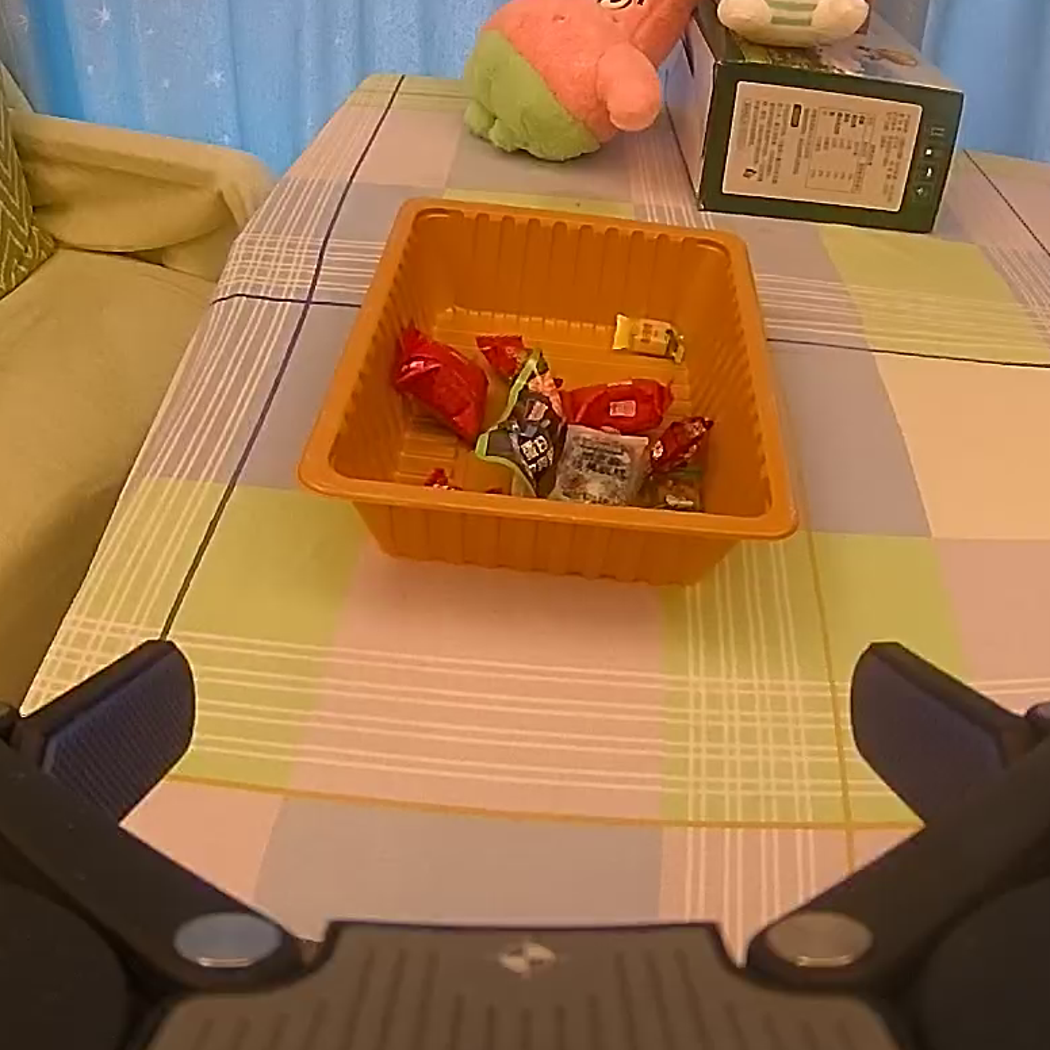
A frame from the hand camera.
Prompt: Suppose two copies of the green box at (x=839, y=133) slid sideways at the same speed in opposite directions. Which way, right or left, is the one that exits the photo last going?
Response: Left.

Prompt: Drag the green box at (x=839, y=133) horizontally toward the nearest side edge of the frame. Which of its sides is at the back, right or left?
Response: Left.

